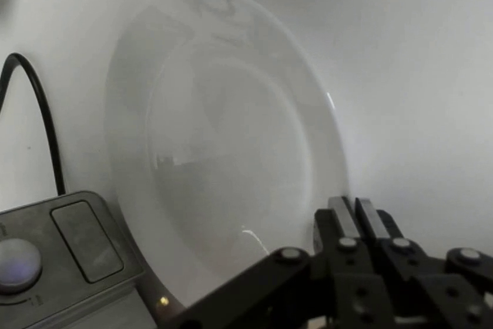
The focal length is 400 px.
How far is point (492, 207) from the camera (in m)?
0.147
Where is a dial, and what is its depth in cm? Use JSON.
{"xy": [10, 266], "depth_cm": 23.6}
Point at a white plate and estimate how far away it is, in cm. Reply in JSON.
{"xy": [230, 142], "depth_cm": 22.5}
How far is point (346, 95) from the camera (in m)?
0.173
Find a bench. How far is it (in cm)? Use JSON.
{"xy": [459, 112], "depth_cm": 14.7}
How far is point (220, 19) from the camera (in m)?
0.201
